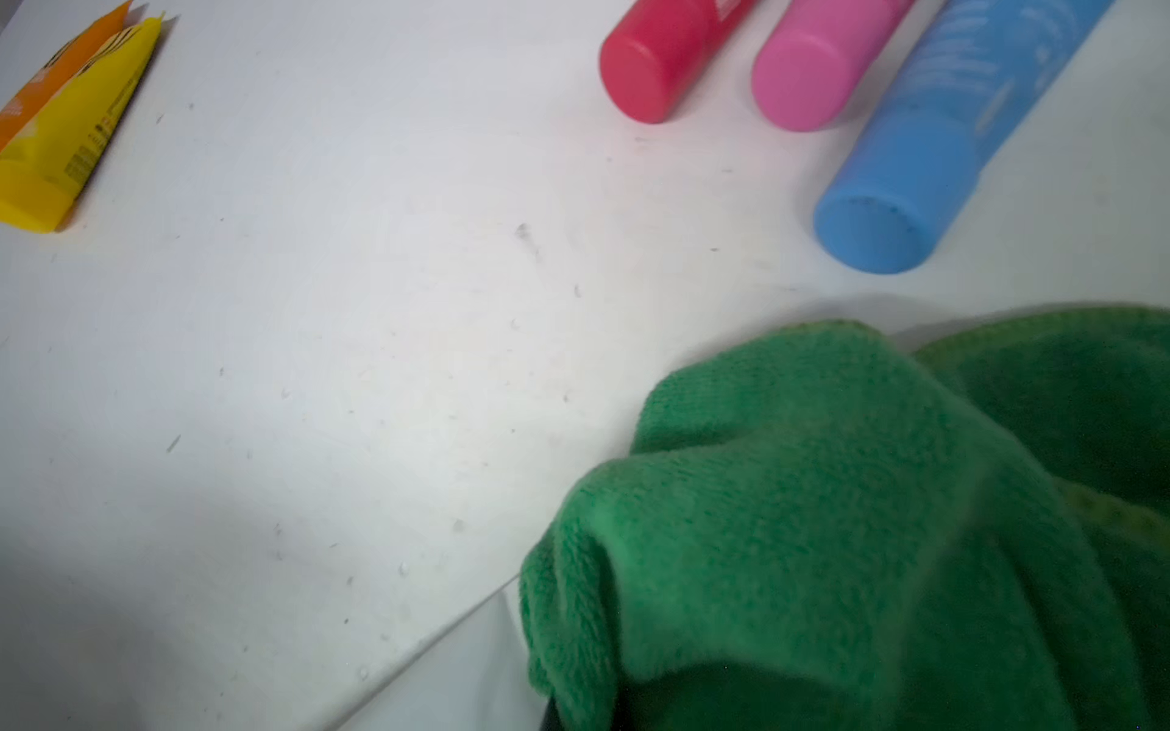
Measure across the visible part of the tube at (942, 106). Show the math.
Real size ~ 2.9 cm
Edge pixels: (898, 74), (999, 147)
Size in pixels = sqrt((999 - 898)**2 + (147 - 74)**2) = 125 px
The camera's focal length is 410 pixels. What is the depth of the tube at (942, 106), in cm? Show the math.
Distance = focal length * real size / size in pixels = 410 * 2.9 / 125 = 9.5 cm
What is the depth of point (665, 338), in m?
0.119
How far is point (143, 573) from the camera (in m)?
0.144
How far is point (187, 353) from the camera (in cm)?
16.7
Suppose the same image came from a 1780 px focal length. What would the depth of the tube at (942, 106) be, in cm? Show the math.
Distance = focal length * real size / size in pixels = 1780 * 2.9 / 125 = 41.3 cm
